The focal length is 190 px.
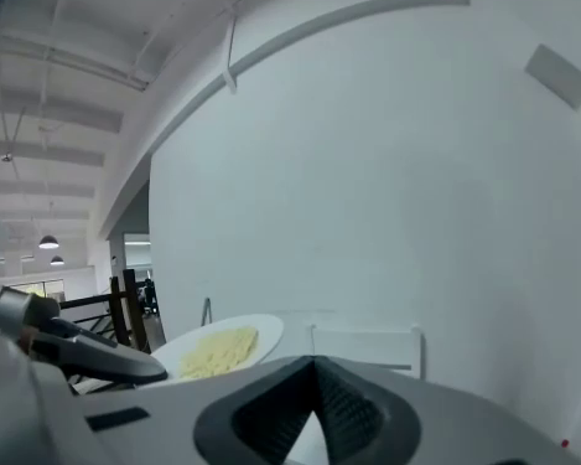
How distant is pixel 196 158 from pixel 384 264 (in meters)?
1.03

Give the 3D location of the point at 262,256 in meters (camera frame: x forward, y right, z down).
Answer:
(0.682, -0.105, 0.085)

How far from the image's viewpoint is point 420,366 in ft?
1.18

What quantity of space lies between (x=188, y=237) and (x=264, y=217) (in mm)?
523

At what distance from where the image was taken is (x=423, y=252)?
40.8 cm

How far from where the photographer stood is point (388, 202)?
1.532ft

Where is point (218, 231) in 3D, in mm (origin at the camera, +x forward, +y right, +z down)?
(819, -317, -10)

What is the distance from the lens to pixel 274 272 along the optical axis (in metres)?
0.65

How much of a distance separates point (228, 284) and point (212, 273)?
0.12m

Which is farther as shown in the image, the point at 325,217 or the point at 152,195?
the point at 152,195

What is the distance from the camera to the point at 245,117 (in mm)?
784

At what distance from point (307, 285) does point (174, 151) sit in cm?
121.1

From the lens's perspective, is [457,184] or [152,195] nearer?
[457,184]

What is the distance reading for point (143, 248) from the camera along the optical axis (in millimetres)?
4393

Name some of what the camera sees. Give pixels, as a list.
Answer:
- plate (266, 331)

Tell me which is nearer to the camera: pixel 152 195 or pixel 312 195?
pixel 312 195

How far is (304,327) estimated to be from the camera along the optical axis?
56.9cm

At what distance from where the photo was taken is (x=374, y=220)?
483 millimetres
